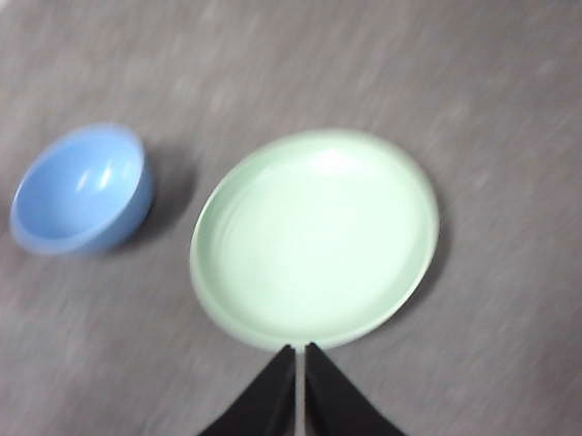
1. Depth of the plate at pixel (x=316, y=236) from the viewer? No need to be exact.
Around 40 cm.
2. left or right of the gripper, the bowl at pixel (x=83, y=190)?
Left.
3. Compute the distance along the gripper's forward axis from the finger tips to the bowl at pixel (x=83, y=190). No need to be exact.
Around 36 cm.
4. Determine whether the plate at pixel (x=316, y=236) is positioned to the right of the gripper in the frame. Yes or no?
Yes.
